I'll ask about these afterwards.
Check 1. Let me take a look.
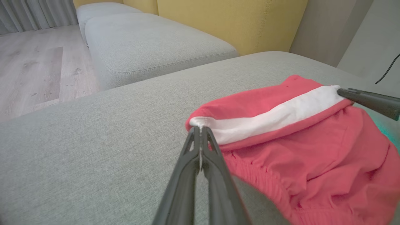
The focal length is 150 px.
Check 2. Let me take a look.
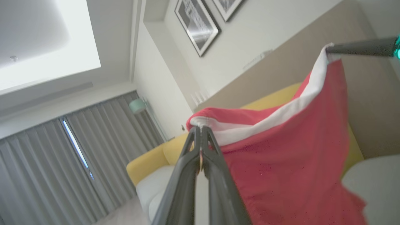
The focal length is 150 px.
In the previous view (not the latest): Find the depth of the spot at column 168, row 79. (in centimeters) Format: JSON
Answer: {"answer_cm": 34.4}
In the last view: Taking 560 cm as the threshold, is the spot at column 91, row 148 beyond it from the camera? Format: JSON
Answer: {"answer": false}
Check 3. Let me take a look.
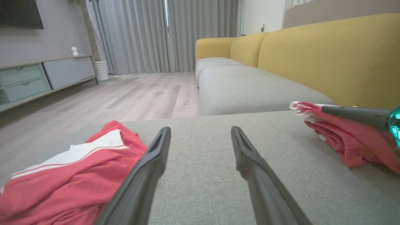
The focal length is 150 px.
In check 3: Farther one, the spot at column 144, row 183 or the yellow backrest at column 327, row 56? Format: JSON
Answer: {"answer": "yellow backrest at column 327, row 56"}
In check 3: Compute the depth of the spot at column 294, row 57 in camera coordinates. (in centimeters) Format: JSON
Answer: {"answer_cm": 97.6}
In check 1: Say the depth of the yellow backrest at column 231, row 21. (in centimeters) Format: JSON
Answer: {"answer_cm": 71.3}
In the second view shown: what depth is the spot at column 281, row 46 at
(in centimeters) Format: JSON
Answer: {"answer_cm": 80.4}
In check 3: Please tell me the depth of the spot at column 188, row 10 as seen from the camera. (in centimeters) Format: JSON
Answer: {"answer_cm": 310.0}
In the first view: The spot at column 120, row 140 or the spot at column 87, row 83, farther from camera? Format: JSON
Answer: {"answer": "spot at column 87, row 83"}
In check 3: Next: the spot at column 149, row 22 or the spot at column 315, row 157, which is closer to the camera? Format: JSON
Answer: {"answer": "spot at column 315, row 157"}
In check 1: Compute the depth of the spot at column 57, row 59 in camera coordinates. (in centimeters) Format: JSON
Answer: {"answer_cm": 134.9}
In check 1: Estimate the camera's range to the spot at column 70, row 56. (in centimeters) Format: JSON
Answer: {"answer_cm": 140.7}
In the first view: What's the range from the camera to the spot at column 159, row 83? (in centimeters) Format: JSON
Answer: {"answer_cm": 32.4}
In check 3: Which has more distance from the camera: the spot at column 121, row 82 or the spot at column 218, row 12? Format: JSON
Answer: {"answer": "spot at column 218, row 12"}
